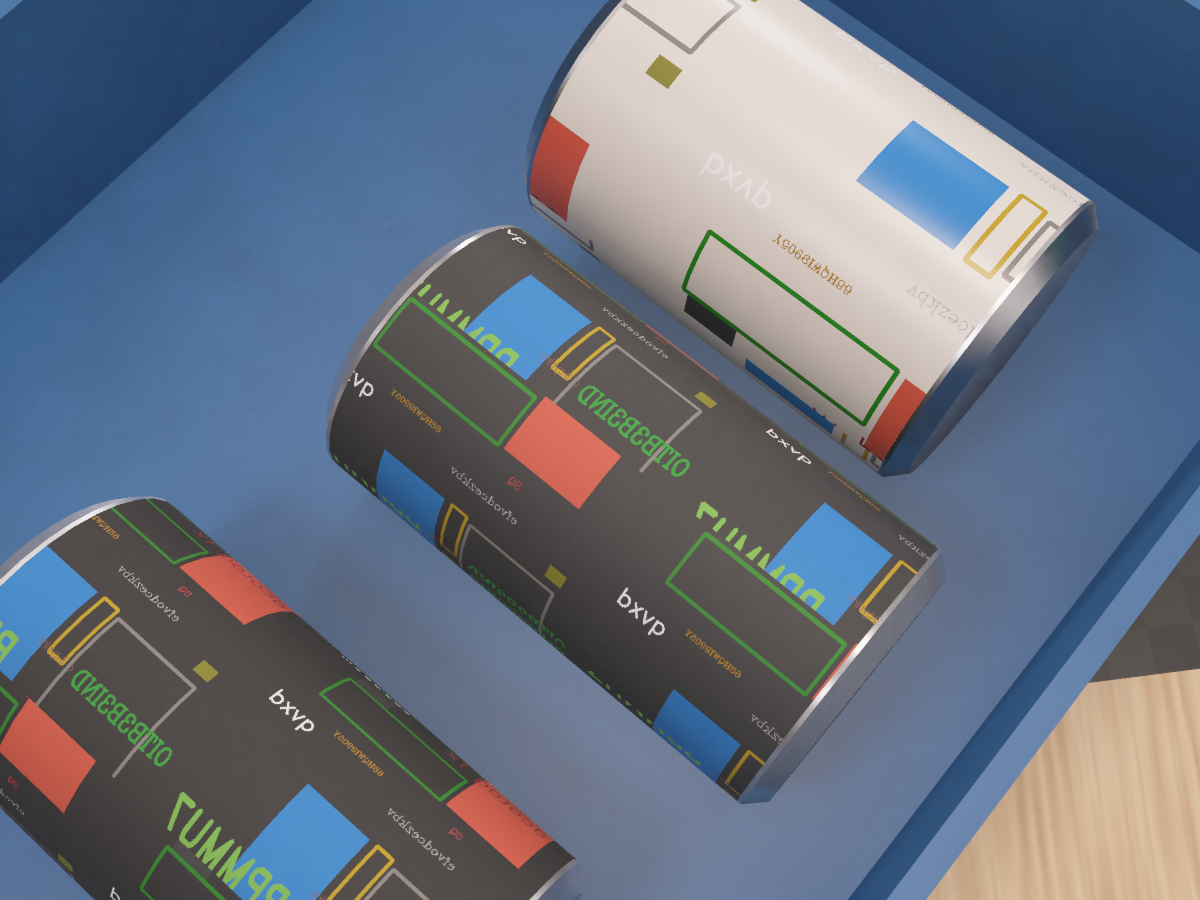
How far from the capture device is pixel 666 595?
295 millimetres

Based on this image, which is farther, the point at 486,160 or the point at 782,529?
the point at 486,160

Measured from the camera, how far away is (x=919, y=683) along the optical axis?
35.2 centimetres

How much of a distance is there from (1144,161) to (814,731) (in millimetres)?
177

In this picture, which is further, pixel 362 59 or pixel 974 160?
pixel 362 59

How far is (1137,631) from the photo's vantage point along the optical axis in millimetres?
360

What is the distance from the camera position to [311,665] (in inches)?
11.76

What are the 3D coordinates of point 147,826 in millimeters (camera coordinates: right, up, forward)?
(-81, -67, 279)

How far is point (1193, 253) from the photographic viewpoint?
391 mm

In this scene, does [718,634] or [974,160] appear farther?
[974,160]

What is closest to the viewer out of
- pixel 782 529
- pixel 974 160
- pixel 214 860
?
pixel 214 860

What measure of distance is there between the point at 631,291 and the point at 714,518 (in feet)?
0.345

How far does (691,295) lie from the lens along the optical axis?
0.336 meters

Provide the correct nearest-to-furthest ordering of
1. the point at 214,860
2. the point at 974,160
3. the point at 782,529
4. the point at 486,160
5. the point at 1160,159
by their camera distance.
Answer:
1. the point at 214,860
2. the point at 782,529
3. the point at 974,160
4. the point at 1160,159
5. the point at 486,160

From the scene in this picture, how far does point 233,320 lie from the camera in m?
0.383

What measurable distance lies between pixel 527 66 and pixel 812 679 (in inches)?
7.76

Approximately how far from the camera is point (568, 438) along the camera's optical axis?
302 millimetres

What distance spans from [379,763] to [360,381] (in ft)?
0.253

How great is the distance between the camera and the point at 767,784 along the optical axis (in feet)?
0.984

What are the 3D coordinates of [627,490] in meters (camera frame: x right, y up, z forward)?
(0.005, -0.008, 0.299)

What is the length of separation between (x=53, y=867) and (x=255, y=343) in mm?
129

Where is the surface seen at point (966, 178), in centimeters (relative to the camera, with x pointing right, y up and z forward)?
(7.4, 5.5, 31.4)

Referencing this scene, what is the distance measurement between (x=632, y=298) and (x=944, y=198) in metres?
0.097
